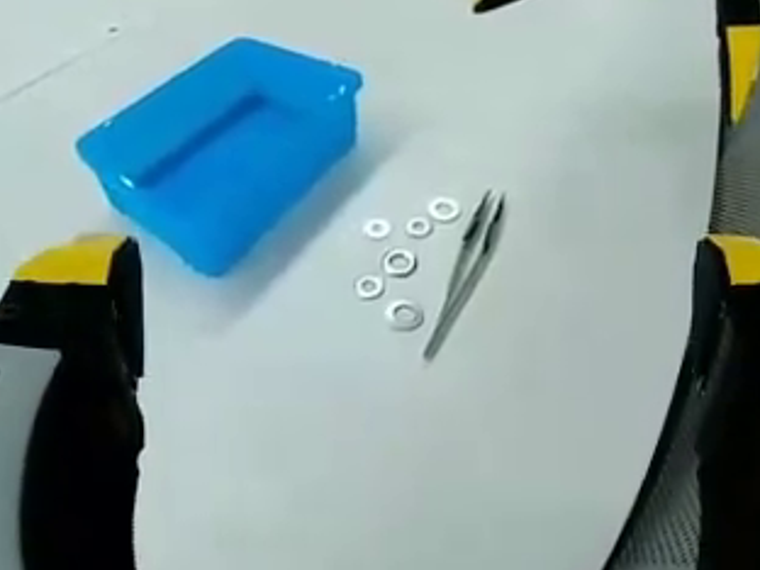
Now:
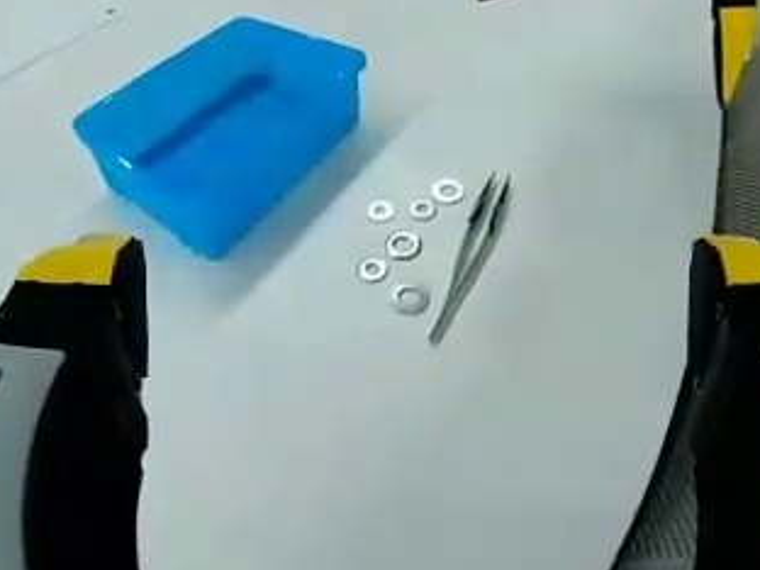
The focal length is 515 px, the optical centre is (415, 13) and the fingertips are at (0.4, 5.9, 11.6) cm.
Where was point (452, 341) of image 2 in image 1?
[447, 356]
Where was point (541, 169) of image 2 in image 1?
[538, 186]
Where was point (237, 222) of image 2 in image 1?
[236, 241]
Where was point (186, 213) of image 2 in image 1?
[187, 231]
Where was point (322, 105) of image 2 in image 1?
[320, 125]
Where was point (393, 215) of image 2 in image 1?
[389, 233]
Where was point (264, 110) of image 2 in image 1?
[263, 130]
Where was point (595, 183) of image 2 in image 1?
[591, 200]
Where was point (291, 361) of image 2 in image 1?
[289, 375]
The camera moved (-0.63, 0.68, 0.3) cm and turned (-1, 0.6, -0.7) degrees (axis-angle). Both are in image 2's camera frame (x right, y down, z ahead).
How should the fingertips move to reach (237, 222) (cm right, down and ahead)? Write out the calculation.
In image 1: (236, 241)
Lens distortion: too large to triangulate
Depth: about 24.9 cm
Right of the camera: about -9.5 cm
Down from the camera: about 11.3 cm
From the fingertips = (right, down, depth) - fingertips = (-9.5, 11.3, 24.9) - (0.4, 5.9, 11.6) = (-9.9, 5.4, 13.3) cm
Would closing now pinch that exact spot? no
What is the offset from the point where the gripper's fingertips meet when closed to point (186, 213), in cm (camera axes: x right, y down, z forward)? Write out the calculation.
In image 1: (187, 231)
Lens distortion: too large to triangulate
Depth: about 21.6 cm
Right of the camera: about -11.0 cm
Down from the camera: about 9.6 cm
From the fingertips = (right, down, depth) - fingertips = (-11.0, 9.6, 21.6) - (0.4, 5.9, 11.6) = (-11.4, 3.7, 10.0) cm
Would closing now pinch that exact spot? no
